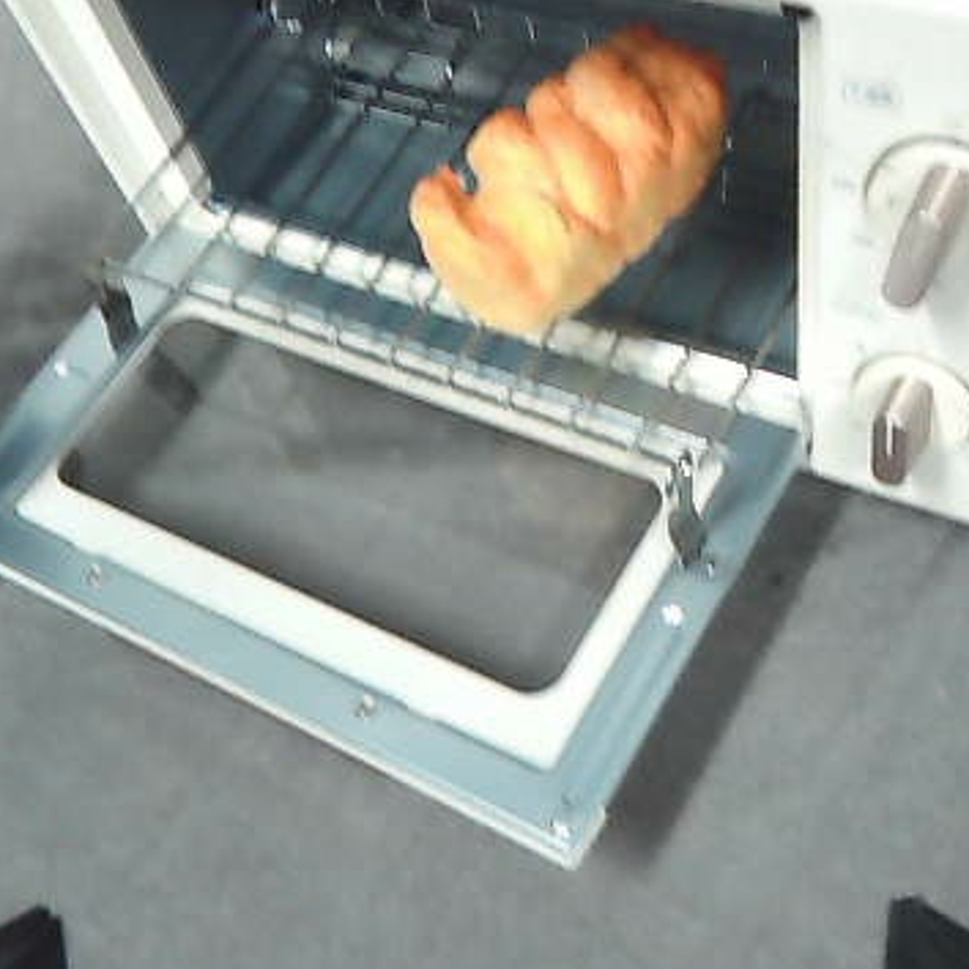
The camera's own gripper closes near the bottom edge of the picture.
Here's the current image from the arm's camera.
### Give the up/down error between the gripper's forward axis and the bread, measured in the wrist camera view. A rough figure will do.
up by 71mm

### Robot, is the oven under 220mm from your finger tips? Write 1 for yes and 0 for no.
0

### how far is the bread in front of gripper along the direction its pointing
A rough figure will do.
286mm

